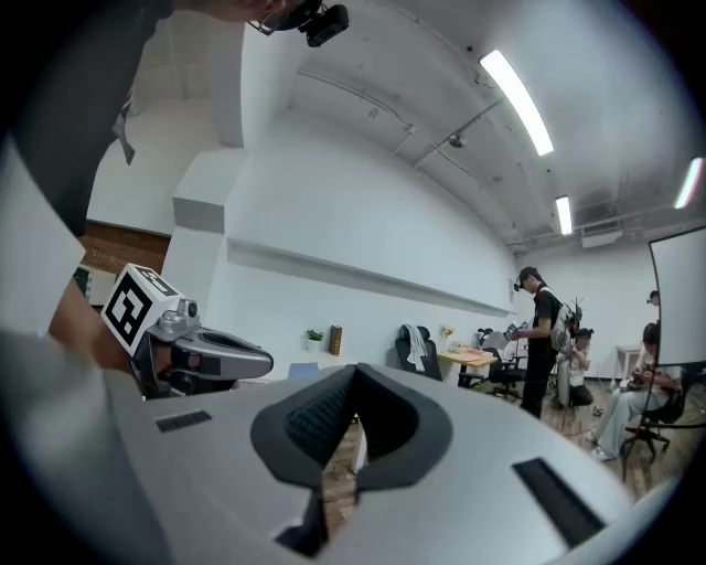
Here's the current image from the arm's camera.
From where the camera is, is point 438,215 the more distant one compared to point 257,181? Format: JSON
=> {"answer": true}
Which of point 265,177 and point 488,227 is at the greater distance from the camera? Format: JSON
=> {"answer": "point 488,227"}
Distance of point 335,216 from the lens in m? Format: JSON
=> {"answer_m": 1.40}
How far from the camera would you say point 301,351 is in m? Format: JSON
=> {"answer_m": 1.25}
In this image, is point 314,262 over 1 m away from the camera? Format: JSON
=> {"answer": true}
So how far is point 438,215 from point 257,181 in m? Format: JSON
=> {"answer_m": 2.17}
